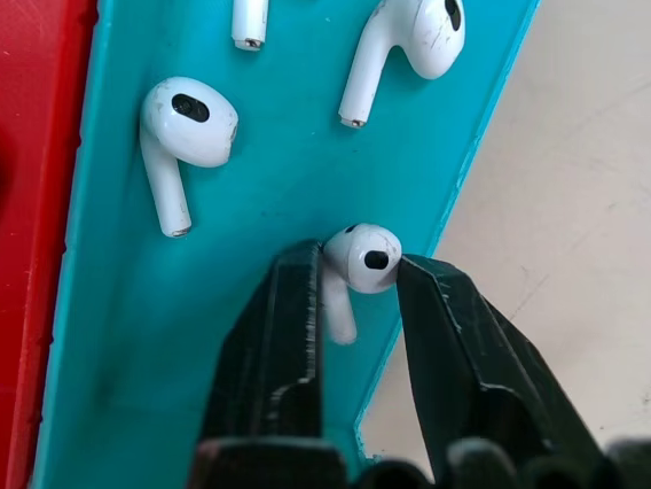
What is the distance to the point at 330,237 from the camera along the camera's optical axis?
11.1 centimetres

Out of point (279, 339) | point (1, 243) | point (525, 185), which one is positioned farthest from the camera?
point (525, 185)

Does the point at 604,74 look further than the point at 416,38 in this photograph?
Yes

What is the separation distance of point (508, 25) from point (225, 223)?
0.077 m

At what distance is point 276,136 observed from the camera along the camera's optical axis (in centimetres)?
10.1

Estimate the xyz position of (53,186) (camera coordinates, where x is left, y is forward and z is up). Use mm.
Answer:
(42, 69, 9)

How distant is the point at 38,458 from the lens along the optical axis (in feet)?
0.285

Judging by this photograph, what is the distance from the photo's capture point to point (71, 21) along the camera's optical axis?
0.204ft

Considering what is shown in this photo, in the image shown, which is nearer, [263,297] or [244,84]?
[263,297]

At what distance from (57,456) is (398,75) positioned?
4.20 inches

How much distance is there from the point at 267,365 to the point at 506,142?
8.1cm

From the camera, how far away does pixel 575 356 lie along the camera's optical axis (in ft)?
0.460

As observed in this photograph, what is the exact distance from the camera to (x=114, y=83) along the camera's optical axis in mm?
72

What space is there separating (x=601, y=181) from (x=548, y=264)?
1.01 inches

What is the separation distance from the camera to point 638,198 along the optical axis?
0.401ft

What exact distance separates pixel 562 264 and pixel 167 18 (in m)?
0.116

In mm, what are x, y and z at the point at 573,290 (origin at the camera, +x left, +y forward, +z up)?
(-72, 131, -14)

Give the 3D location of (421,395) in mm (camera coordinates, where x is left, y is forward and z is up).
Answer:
(-17, 82, -27)

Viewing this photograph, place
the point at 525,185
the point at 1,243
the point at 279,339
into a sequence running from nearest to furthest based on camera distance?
the point at 279,339 → the point at 1,243 → the point at 525,185

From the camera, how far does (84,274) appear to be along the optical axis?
81 millimetres

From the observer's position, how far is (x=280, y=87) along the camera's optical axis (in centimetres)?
9.7

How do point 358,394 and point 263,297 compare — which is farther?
point 358,394

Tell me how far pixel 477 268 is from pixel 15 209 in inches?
4.26
